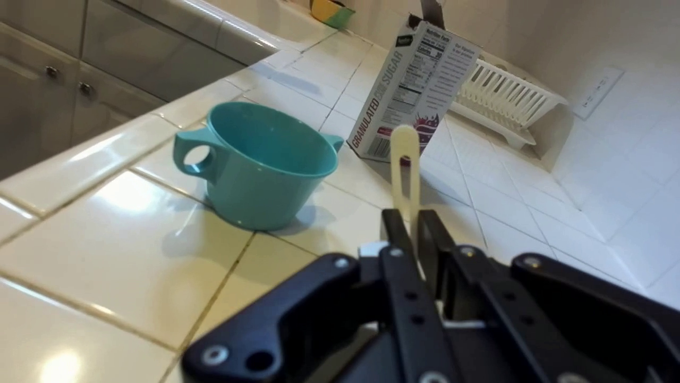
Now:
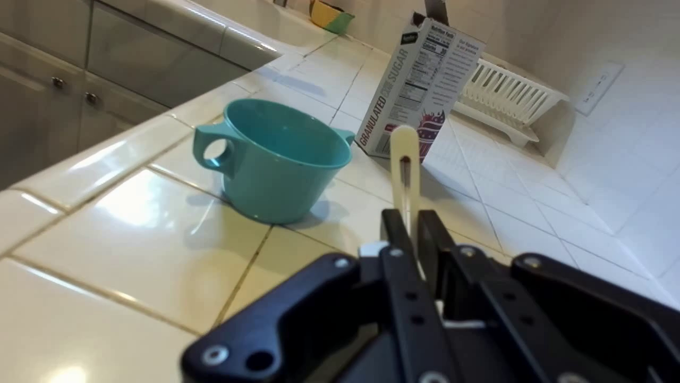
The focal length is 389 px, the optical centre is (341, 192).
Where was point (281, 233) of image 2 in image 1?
[263, 240]
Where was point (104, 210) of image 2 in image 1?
[81, 215]
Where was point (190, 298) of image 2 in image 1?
[164, 309]
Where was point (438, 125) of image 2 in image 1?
[431, 129]
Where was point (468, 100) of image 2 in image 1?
[466, 100]
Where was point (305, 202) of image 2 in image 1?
[289, 209]
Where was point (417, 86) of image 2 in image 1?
[411, 90]
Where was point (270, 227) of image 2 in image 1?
[252, 234]
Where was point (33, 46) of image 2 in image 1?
[27, 34]
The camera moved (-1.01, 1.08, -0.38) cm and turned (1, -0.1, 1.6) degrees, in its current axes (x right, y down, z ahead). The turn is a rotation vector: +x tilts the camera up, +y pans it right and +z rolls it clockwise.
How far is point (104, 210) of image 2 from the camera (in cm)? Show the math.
Same point in image 1: (81, 215)
Lens distortion: small
Corrected for the turn = (81, 215) rotated by (-1, 0.1, -1.6) degrees = (82, 229)
Parallax in x = 82 − 104 = -22 px
Pixels from centre = 82 − 341 = -259 px
Depth = (focal length × move right − pixels from centre × move ahead) ÷ parallax = (389 × (-1.01) − (-259) × (-0.38)) ÷ (-22) = (-392.89 − 98.42) ÷ (-22) = -491.31 ÷ (-22) = 22.3 cm
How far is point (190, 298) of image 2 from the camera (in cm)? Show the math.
Same point in image 1: (164, 309)
Lens distortion: small
Corrected for the turn = (164, 309) rotated by (-1, 0.1, -1.6) degrees = (167, 321)
Parallax in x = 167 − 190 = -23 px
Pixels from centre = 167 − 341 = -174 px
Depth = (focal length × move right − pixels from centre × move ahead) ÷ parallax = (389 × (-1.01) − (-174) × (-0.38)) ÷ (-23) = (-392.89 − 66.12) ÷ (-23) = -459.01 ÷ (-23) = 20.0 cm
